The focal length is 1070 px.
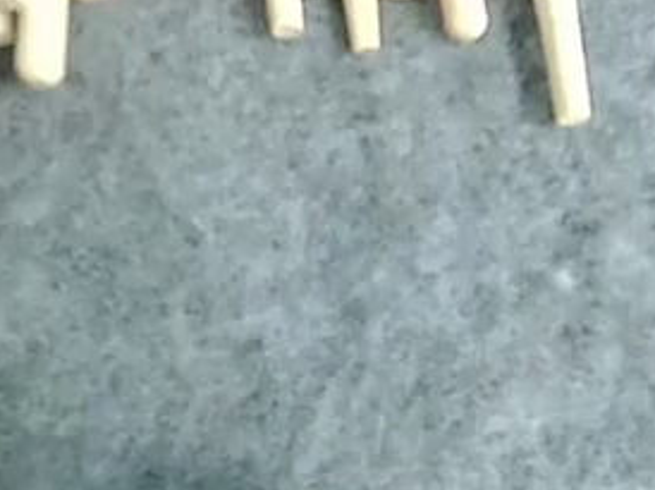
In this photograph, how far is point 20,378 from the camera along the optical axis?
0.13 meters

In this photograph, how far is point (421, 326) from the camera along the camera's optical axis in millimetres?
137

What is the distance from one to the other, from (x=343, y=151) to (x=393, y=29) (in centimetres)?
1.8

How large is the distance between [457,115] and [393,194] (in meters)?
0.01

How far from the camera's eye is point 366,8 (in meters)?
0.14

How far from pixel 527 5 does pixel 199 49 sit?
0.04 meters

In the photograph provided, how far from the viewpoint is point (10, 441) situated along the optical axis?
13.2 cm

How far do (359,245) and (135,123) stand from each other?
0.107 feet

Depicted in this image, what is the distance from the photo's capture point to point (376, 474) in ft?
0.43

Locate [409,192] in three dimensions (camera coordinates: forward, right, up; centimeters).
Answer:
(14.0, 1.1, 0.7)

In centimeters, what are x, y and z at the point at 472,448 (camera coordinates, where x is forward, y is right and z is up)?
(13.4, 1.8, -2.6)

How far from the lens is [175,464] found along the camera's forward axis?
132 mm

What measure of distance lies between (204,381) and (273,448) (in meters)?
0.01

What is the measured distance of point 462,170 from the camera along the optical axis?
0.464 ft

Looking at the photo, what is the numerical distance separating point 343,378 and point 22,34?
57mm

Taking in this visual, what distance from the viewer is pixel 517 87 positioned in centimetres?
14.4

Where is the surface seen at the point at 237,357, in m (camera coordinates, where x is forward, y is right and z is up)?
(0.135, -0.011, -0.014)

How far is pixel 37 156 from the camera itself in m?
0.14
